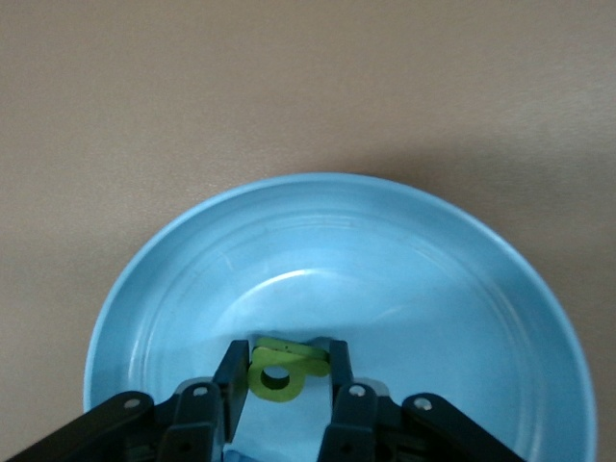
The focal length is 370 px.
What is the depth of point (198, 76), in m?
0.162
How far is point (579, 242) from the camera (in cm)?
15.4
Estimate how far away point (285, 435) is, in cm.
17.2
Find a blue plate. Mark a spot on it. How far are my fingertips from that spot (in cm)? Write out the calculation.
Where the fingertips would meet: at (287, 376), depth: about 16.4 cm
Blue plate: at (367, 262), depth: about 15.8 cm
Forward = object depth - fingertip depth = 15.8 - 16.4 = -0.6 cm
Right of the fingertips: about 3.4 cm
Down from the fingertips: about -5.1 cm
Total distance = sqrt(forward^2 + right^2 + down^2) = sqrt((-0.6)^2 + 3.4^2 + (-5.1)^2) = 6.2 cm
